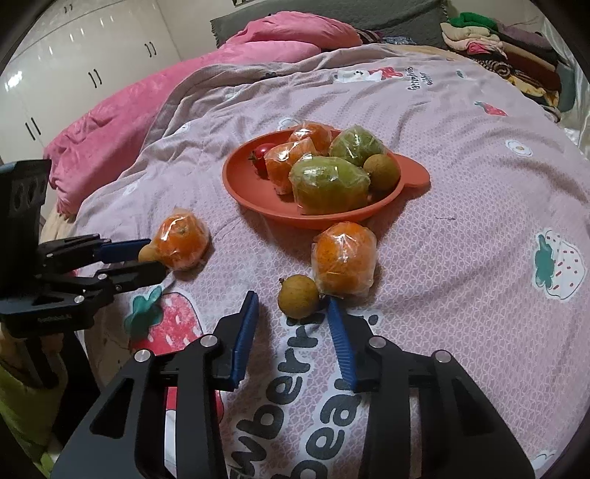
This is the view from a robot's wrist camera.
Point (468, 266) sits 97 mm from the camera.
Comparing the orange plate seen at (250, 184) and the pink quilt seen at (206, 73), the more distant object is the pink quilt.
Seen from the camera, point (405, 185) lies at a depth of 134 mm.
Checking point (425, 258) against point (132, 139), the one with less depth is point (425, 258).
The z-distance from the camera to point (362, 415) is 78 mm.
